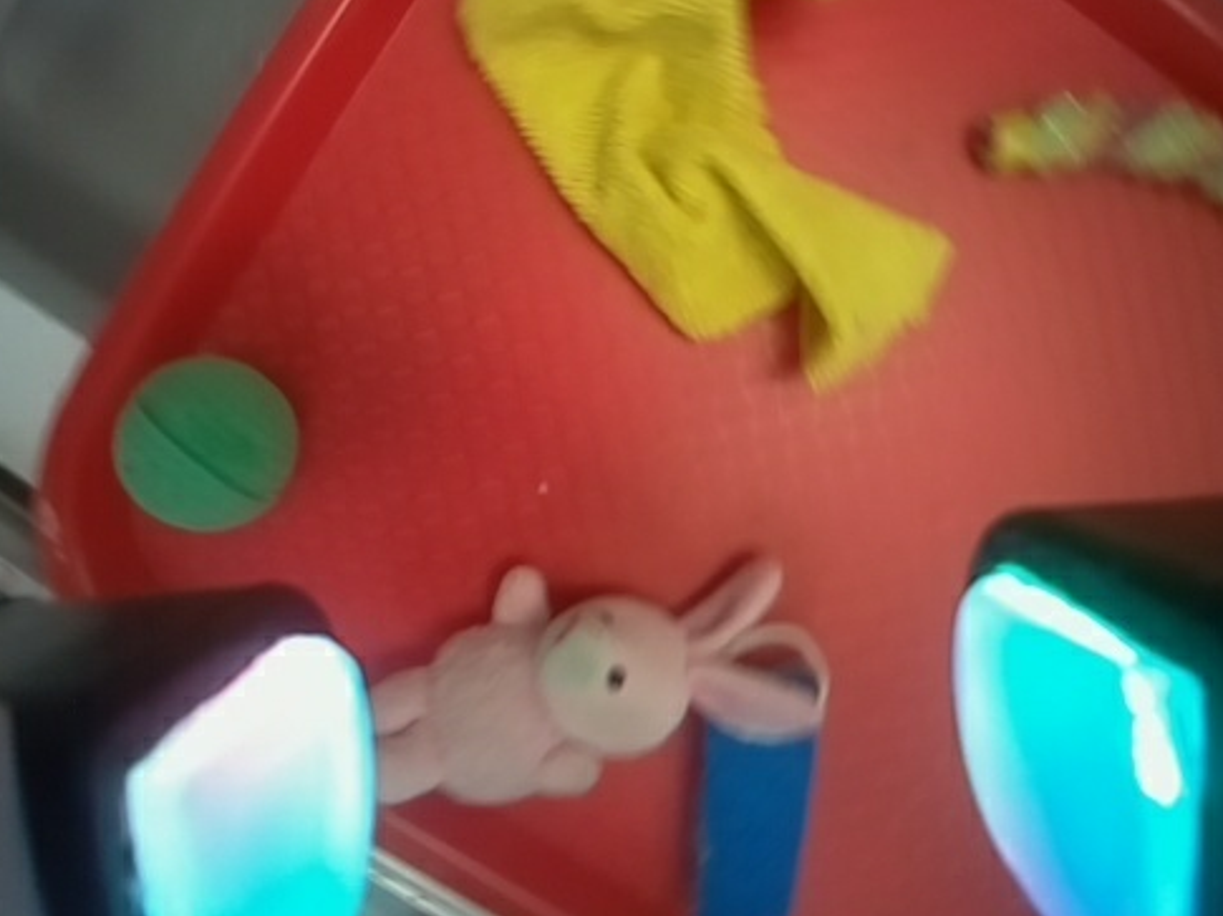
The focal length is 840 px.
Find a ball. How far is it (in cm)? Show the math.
Position in the image: (208, 435)
Edge pixels: (131, 399), (284, 491)
Size in pixels = √((284 − 131)² + (491 − 399)²) = 179 px
Real size ≈ 3.8 cm
Distance from the camera = focal length × real size ÷ size in pixels = 840 × 3.8 ÷ 179 = 17.8 cm
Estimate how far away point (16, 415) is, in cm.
21.3
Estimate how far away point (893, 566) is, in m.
0.213
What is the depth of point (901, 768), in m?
0.216
